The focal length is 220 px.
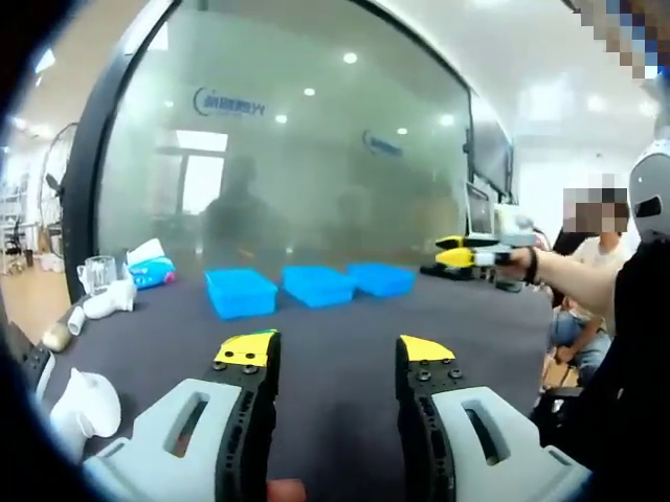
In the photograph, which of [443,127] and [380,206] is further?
[443,127]

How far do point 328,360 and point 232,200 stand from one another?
1.704 ft

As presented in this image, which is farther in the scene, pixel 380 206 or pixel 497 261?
pixel 380 206

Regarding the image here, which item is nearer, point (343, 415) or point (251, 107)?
point (343, 415)

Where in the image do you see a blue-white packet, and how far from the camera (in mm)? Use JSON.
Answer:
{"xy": [152, 267], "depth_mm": 386}

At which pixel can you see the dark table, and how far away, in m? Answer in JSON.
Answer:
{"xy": [347, 319], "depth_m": 0.406}

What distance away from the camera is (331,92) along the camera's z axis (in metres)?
0.71

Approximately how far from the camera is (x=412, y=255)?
41.72 inches

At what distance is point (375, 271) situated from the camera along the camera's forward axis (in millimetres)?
688

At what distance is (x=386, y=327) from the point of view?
0.38 m

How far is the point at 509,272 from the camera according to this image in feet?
1.08

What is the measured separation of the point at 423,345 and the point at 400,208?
3.073 ft

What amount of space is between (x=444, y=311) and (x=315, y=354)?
0.33 meters

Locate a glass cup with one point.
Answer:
(95,274)

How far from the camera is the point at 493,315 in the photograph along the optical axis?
41.0cm

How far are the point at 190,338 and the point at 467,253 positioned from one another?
0.47 metres

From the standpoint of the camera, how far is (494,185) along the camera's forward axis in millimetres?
815

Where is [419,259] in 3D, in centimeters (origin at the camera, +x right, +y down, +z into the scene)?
(40.2, 7.8, 109.5)

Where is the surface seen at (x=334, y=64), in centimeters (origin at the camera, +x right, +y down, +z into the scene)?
(-2.8, -74.0, 68.8)

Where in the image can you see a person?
(597, 246)

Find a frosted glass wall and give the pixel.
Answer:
(314, 157)

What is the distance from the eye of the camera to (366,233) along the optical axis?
0.88 meters
